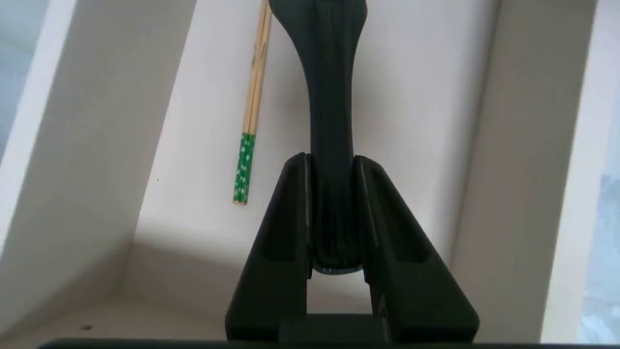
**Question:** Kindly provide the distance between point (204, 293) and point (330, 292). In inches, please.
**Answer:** 5.5 in

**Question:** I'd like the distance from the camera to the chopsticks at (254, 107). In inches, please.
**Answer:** 13.7 in

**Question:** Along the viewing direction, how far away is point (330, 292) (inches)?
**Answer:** 11.9 in

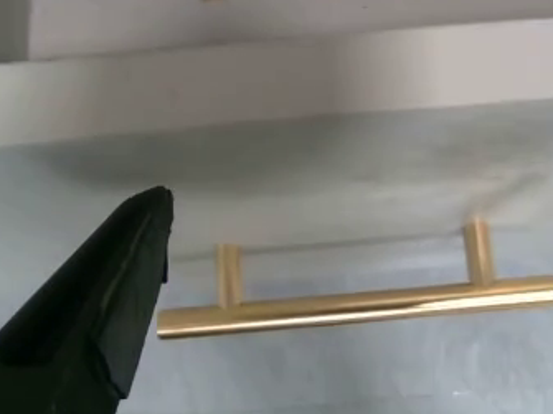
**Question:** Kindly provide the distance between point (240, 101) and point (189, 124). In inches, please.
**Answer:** 0.4 in

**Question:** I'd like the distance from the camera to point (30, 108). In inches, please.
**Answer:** 4.4 in

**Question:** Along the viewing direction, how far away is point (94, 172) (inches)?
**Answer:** 4.9 in

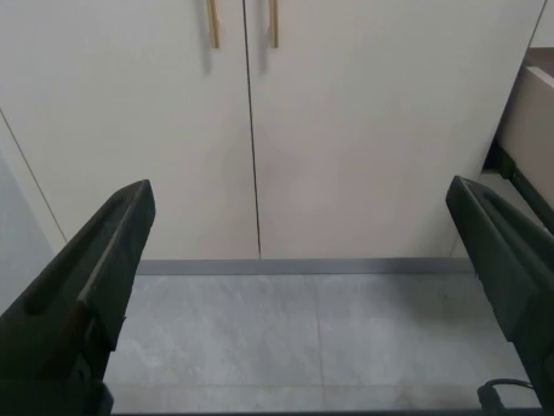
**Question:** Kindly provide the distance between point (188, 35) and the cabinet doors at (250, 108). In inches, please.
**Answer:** 5.6 in

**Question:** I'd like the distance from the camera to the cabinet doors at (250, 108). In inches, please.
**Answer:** 25.2 in

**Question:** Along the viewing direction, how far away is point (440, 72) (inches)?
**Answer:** 23.6 in

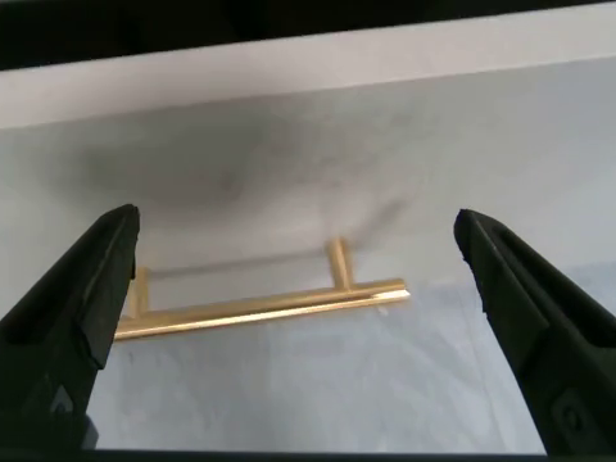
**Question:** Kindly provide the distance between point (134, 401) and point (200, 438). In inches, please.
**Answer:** 4.1 in

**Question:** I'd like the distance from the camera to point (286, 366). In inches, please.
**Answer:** 22.2 in

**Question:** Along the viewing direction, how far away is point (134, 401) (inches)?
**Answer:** 21.2 in

